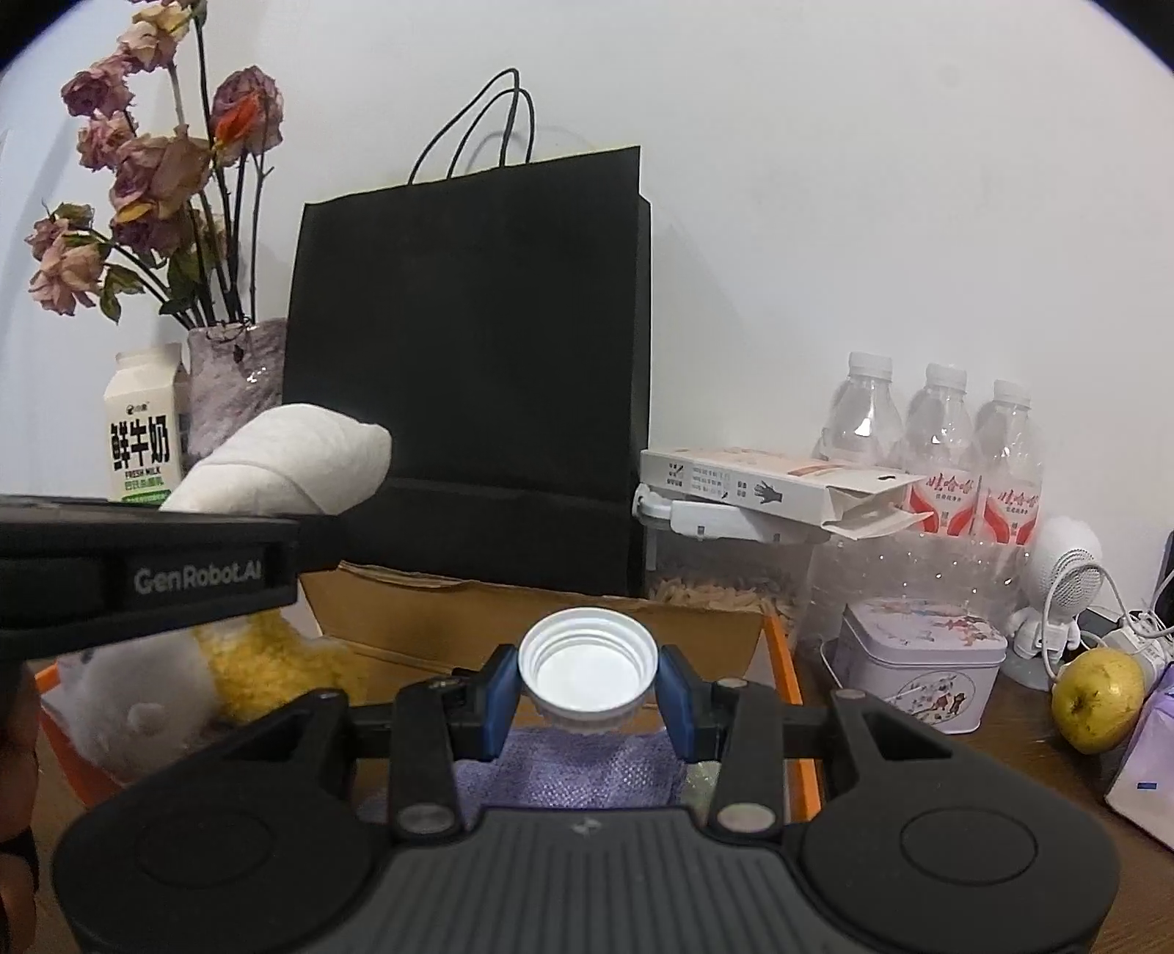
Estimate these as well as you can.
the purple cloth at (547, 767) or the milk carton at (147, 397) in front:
the purple cloth
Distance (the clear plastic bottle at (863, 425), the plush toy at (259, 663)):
15.0 inches
